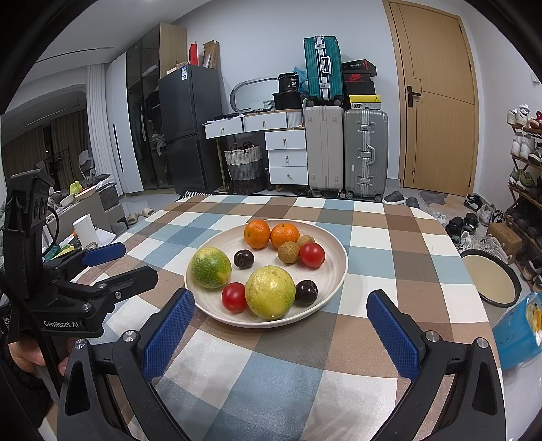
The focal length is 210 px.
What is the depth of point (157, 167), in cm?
254.4
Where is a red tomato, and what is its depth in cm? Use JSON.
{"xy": [234, 302], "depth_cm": 21.4}
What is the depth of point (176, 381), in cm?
15.0
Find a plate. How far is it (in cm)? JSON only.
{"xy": [328, 277], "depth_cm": 26.4}
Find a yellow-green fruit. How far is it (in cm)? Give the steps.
Location: (270, 288)
Edges: (257, 315), (282, 269)
Span in the image = √((282 − 257)² + (315 − 269)²) = 52 px
True span ≈ 5.3 cm
Depth = focal length × true span / span in the image = 210 × 5.3 / 52 = 21.4 cm
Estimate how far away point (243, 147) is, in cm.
212.7
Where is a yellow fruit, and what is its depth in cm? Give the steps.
Location: (288, 251)
Edges: (286, 263), (290, 241)
Span in the image = √((290 − 286)² + (263 − 241)²) = 22 px
True span ≈ 3.1 cm
Depth = focal length × true span / span in the image = 210 × 3.1 / 22 = 29.6 cm
